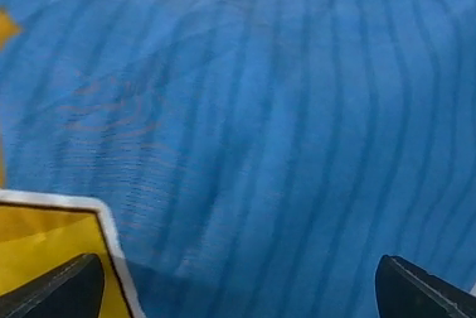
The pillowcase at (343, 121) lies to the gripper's right.
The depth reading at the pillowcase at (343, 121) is 16.4 centimetres.
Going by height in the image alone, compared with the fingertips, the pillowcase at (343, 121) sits higher.
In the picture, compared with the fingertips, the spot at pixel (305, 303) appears lower.
